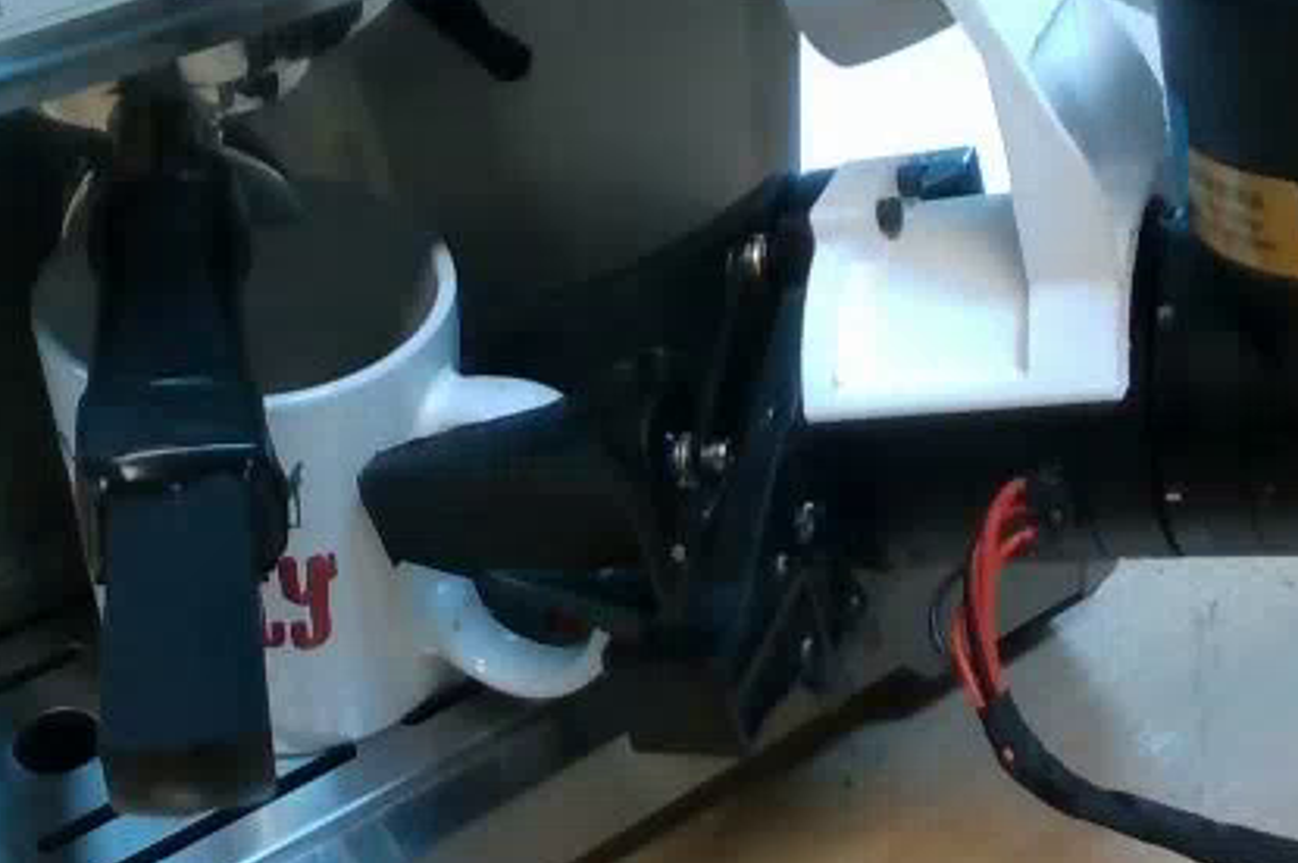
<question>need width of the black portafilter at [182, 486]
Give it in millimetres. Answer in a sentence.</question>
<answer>I'd say 25 mm.</answer>
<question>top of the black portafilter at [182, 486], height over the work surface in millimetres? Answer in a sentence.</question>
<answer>Its top is 201 mm up.</answer>
